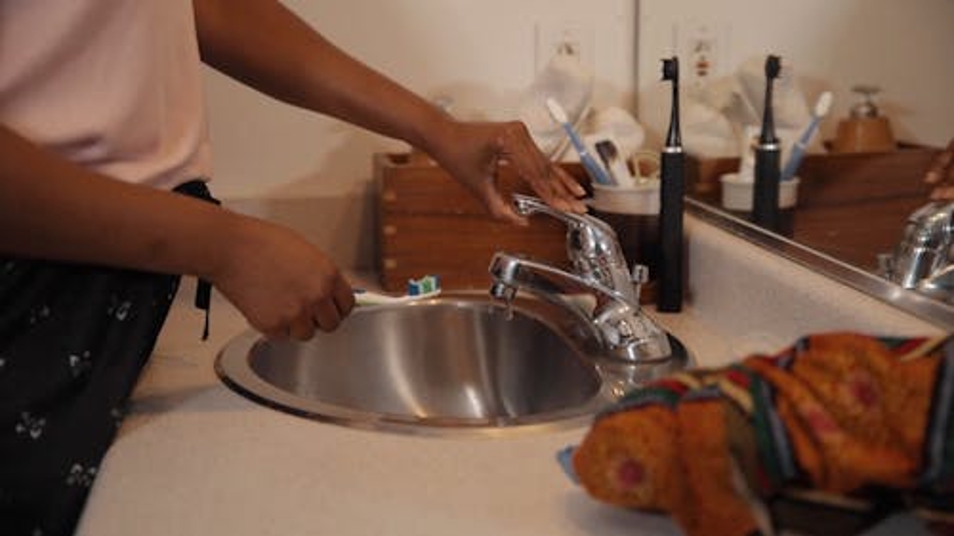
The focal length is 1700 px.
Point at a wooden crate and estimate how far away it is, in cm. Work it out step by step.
Position in the image: (451, 226)
Edge pixels: (378, 216), (565, 243)
Span in the image = √((565 - 378)² + (243 - 216)²) = 189 px
Real span ≈ 18.8 cm
Distance from the camera = focal length · real span / span in the image = 1700 · 18.8 / 189 = 169.1 cm
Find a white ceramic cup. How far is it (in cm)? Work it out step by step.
Position in the image: (626, 199)
Edge pixels: (590, 203), (657, 199)
Span in the image = √((657 - 590)² + (203 - 199)²) = 67 px
Real span ≈ 6.5 cm
Distance from the camera = focal length · real span / span in the image = 1700 · 6.5 / 67 = 164.9 cm
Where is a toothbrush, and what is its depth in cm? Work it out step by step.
Position in the image: (672, 203)
Edge pixels: (670, 311), (674, 56)
Span in the image = √((674 - 670)² + (311 - 56)²) = 255 px
Real span ≈ 24.1 cm
Distance from the camera = focal length · real span / span in the image = 1700 · 24.1 / 255 = 160.7 cm
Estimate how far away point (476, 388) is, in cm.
165.6
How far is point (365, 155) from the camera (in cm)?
182.7
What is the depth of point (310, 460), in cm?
127.8
